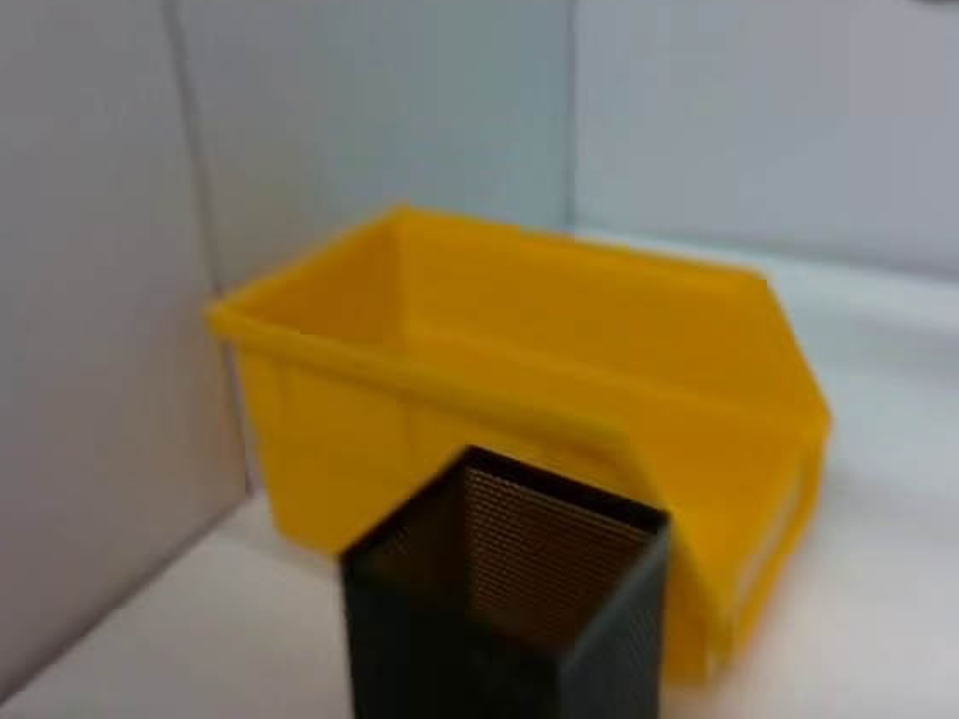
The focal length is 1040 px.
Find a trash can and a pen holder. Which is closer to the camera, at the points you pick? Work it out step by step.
Trash can: at (548, 385), depth: about 49.5 cm
Pen holder: at (513, 606), depth: about 35.0 cm
Compare the depths: 35.0 < 49.5
Closer: pen holder
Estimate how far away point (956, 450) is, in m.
0.501
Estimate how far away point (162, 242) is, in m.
0.427
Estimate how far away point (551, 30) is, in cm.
71.2
